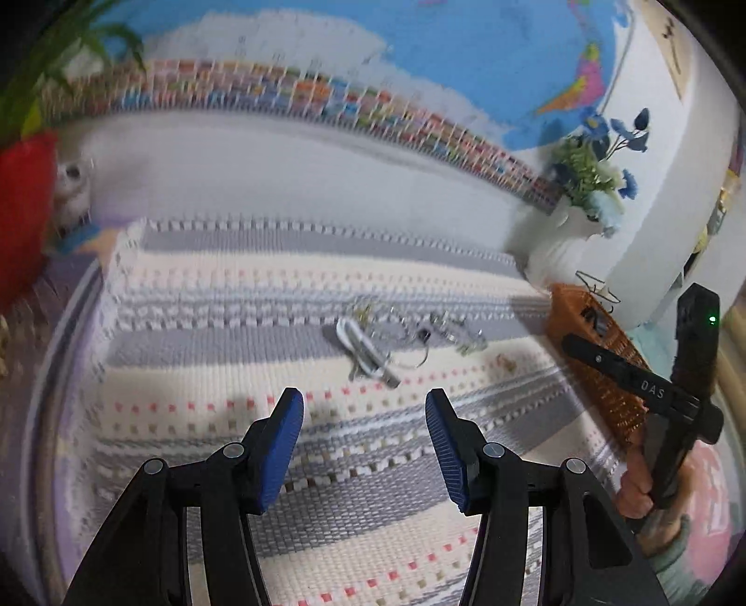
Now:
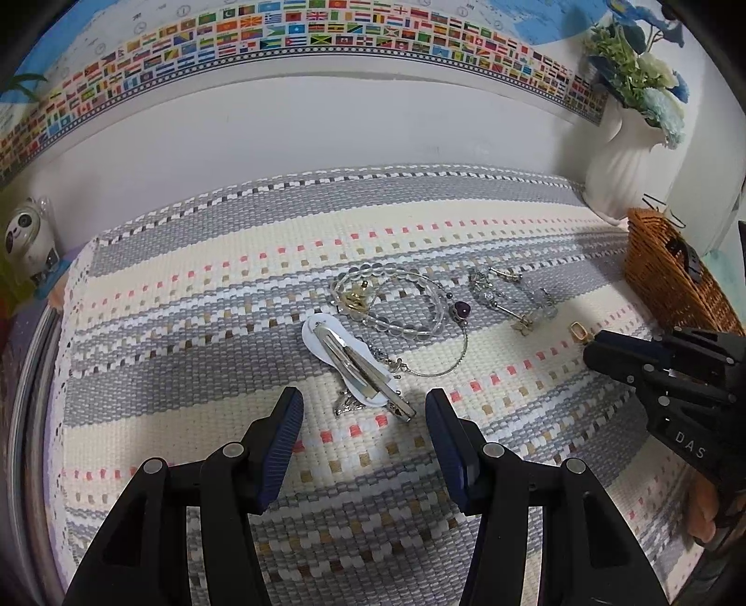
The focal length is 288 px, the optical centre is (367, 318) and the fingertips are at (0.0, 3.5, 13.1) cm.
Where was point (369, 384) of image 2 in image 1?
[373, 364]
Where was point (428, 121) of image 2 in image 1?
[418, 200]
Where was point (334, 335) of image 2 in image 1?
[353, 332]
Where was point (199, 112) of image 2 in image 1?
[261, 148]
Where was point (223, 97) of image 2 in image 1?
[284, 142]
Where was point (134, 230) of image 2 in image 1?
[183, 224]
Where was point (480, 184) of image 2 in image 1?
[445, 254]
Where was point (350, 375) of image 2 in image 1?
[362, 358]
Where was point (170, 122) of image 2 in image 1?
[236, 147]
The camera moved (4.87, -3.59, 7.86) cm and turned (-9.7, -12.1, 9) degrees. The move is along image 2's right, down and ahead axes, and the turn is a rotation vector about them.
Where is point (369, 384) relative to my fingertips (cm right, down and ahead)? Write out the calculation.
Same point in image 1: (373, 364)
Lens distortion: small
With the camera's turn undone = (373, 364) rotated by (9.7, 12.1, -9) degrees = (438, 309)
Parallax in y = 309 − 384 = -75 px
Pixels from centre = 309 − 318 = -9 px
Depth = (focal length × move down − pixels from centre × move ahead) ÷ parallax = (288 × (-3.59) − (-9) × 7.86) ÷ (-75) = (-1033.92 − (-70.74)) ÷ (-75) = -963.18 ÷ (-75) = 12.8 cm
Right of the camera = (x − centre x) × depth ÷ focal length = (369 − 367) × 12.8 ÷ 288 = 0.1 cm
Down from the camera = (y − centre y) × depth ÷ focal length = (384 − 318) × 12.8 ÷ 288 = 2.9 cm
From the fingertips = (right, down, depth) − fingertips = (0.1, 2.9, 12.8) − (0.0, 3.5, 13.1) = (0.1, -0.6, -0.3) cm
Between the fingers? yes
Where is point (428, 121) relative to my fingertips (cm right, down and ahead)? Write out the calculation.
Same point in image 1: (418, 200)
Lens distortion: too large to triangulate
Depth ≈ 23.6 cm
Right of the camera ≈ 6.2 cm
Down from the camera ≈ -19.9 cm
From the fingertips = (right, down, depth) − fingertips = (6.2, -19.9, 23.6) − (0.0, 3.5, 13.1) = (6.2, -23.4, 10.5) cm
Between the fingers? no
